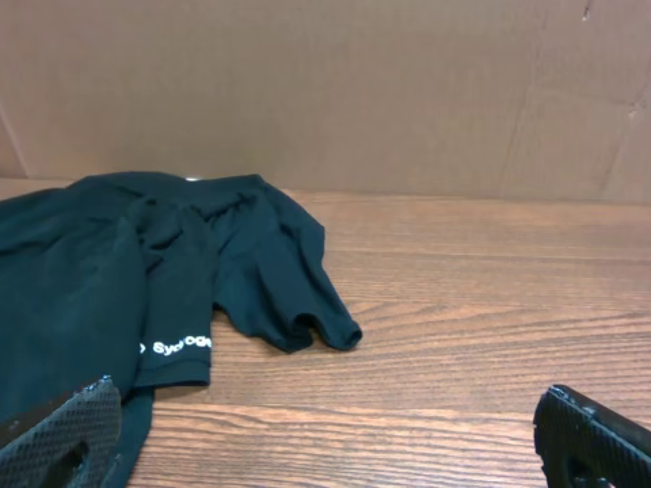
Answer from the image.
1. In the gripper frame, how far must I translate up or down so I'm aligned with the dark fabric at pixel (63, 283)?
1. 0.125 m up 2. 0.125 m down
2
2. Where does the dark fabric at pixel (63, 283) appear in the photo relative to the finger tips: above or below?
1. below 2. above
2
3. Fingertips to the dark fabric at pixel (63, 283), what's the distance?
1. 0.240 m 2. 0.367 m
2
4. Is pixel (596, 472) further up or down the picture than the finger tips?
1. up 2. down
2
